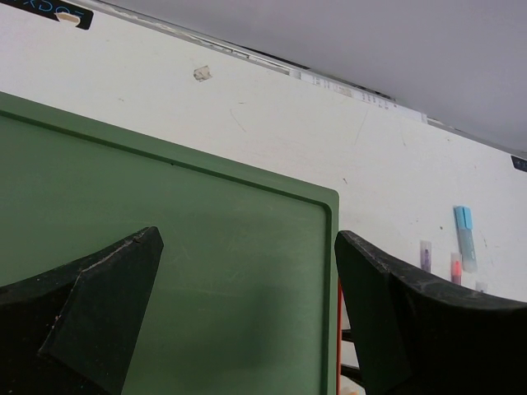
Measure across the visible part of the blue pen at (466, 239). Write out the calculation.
True span ≈ 11.5 cm
Edge pixels: (461, 206), (471, 272)
Span in the image = √((471 − 461)² + (272 − 206)²) = 67 px
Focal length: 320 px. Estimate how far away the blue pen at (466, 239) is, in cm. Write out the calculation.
Distance = focal length × true span / span in the image = 320 × 11.5 / 67 = 54.9 cm
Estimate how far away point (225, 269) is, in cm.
16.1
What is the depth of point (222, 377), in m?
0.145
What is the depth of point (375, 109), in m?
0.589
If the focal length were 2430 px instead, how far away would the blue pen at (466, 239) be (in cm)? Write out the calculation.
Distance = focal length × true span / span in the image = 2430 × 11.5 / 67 = 417.1 cm
